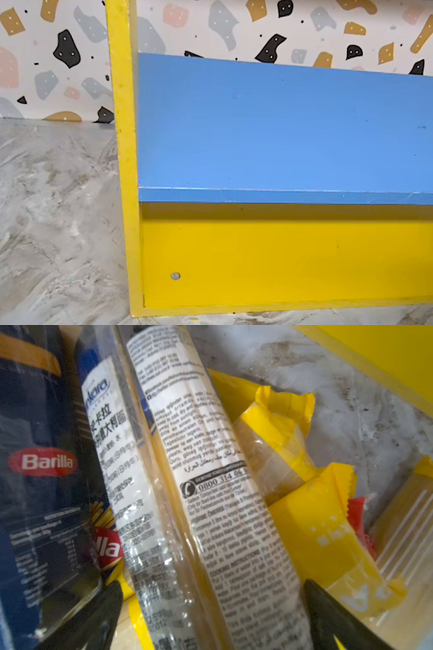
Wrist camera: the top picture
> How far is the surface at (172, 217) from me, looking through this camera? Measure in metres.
Approx. 0.484 m
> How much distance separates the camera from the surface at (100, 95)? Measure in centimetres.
Approx. 65.3 cm
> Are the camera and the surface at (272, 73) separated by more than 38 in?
No
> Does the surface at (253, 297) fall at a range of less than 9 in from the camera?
No
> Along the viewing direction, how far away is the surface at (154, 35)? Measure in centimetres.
Approx. 62.1 cm
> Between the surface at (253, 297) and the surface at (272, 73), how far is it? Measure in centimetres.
Approx. 21.3 cm
